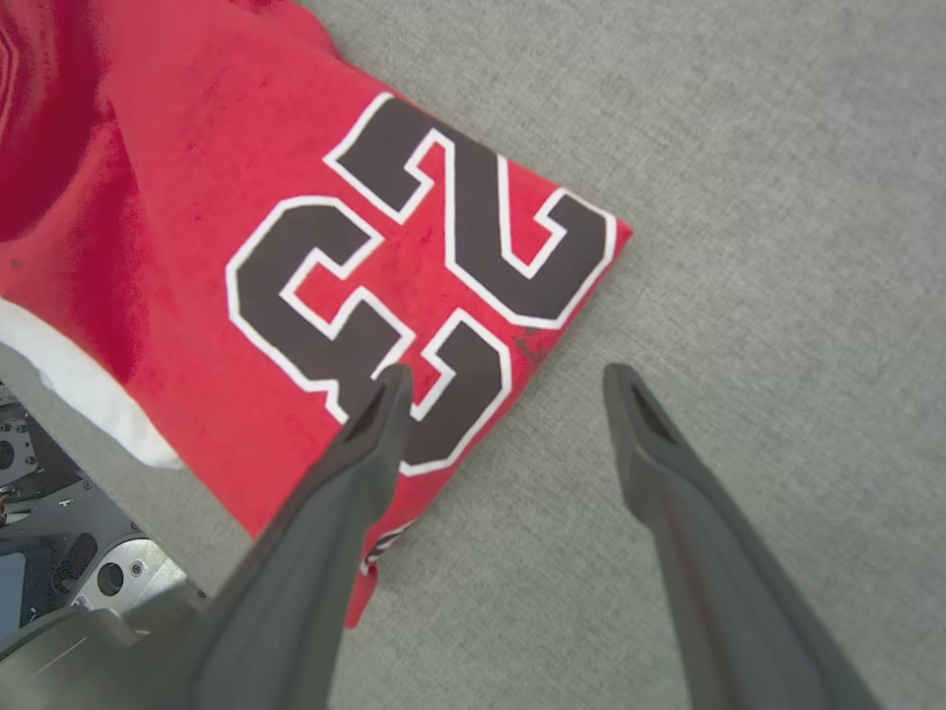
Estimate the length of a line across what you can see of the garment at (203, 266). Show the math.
Actual span ≈ 14.2 cm
Endpoints: (94, 421), (348, 63)
Span in pixels = √((348 − 94)² + (421 − 63)²) = 439 px
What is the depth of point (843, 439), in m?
0.147
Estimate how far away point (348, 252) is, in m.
0.136
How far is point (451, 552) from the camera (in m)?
0.163
